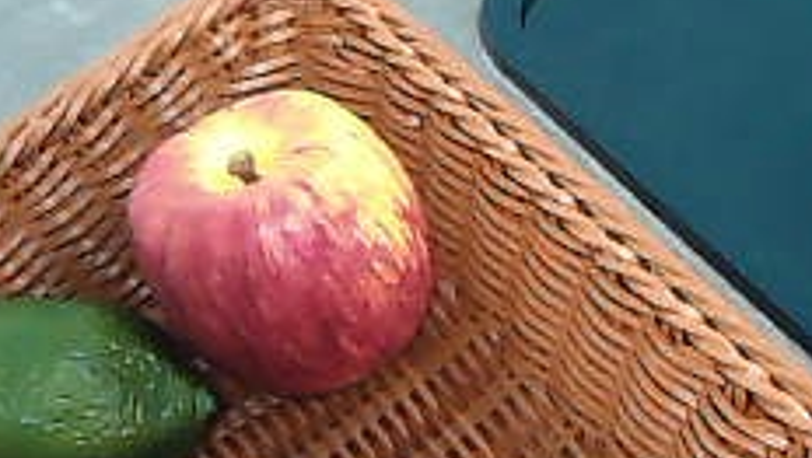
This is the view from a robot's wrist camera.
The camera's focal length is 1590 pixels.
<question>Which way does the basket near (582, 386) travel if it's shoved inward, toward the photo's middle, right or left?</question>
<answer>Left.</answer>
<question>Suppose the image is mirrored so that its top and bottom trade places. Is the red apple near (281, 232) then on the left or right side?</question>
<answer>Left.</answer>
